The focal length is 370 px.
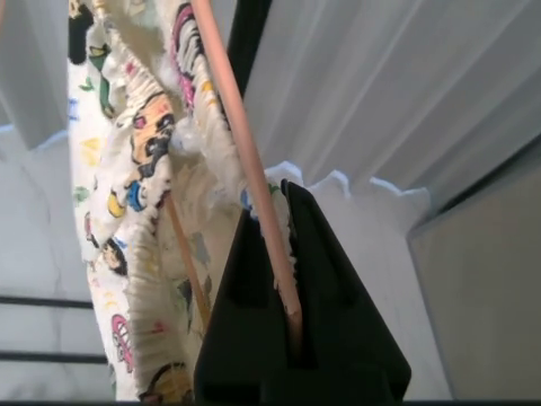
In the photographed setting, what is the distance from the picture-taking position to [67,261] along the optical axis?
1.063 meters

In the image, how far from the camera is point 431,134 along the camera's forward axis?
134.1 cm

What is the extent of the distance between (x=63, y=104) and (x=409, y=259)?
53.55 inches

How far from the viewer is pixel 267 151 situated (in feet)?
4.461

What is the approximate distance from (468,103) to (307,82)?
0.538 metres

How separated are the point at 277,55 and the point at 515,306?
98.9 centimetres

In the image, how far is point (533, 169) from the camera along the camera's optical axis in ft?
3.608

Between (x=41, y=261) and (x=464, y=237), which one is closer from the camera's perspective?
(x=41, y=261)

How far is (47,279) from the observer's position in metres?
1.023

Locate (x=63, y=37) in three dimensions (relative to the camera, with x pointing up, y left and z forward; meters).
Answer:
(0.433, 0.541, 0.915)

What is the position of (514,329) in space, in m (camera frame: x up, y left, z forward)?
(-0.366, -0.702, 1.093)

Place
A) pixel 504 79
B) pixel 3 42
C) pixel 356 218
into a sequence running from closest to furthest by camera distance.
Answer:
pixel 3 42 → pixel 504 79 → pixel 356 218

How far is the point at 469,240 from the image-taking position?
1.259 m

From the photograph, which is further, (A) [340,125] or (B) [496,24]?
(A) [340,125]

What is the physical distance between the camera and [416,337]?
1309mm

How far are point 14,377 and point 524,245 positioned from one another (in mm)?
1441

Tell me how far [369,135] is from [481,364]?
2.668 ft

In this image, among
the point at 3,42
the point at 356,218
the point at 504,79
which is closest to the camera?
the point at 3,42

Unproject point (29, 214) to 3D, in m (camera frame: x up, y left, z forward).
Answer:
(-0.037, 0.759, 1.098)

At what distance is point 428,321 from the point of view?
1.358 m

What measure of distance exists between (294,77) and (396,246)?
783 mm

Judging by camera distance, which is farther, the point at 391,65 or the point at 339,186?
the point at 339,186

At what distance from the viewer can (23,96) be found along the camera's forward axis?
104.7cm
